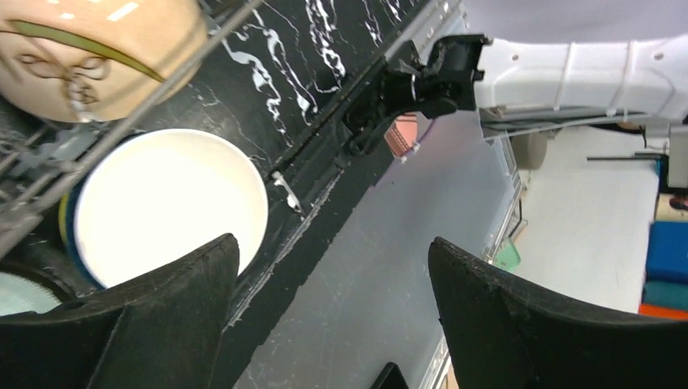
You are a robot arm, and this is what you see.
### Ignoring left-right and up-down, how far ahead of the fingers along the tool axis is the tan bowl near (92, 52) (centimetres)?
6.7cm

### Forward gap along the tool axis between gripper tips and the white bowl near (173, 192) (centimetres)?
6.2cm

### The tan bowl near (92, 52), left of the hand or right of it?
Left

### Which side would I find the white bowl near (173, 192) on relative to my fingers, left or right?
Left

